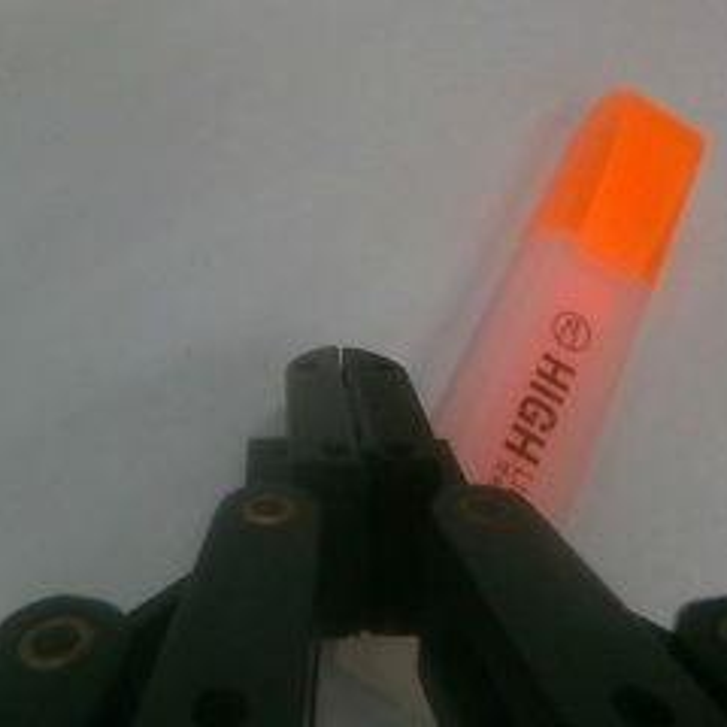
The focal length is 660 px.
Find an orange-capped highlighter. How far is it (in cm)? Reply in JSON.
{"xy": [537, 380], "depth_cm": 11.5}
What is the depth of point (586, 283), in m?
0.119
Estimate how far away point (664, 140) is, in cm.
12.8
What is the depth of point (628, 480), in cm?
12.1
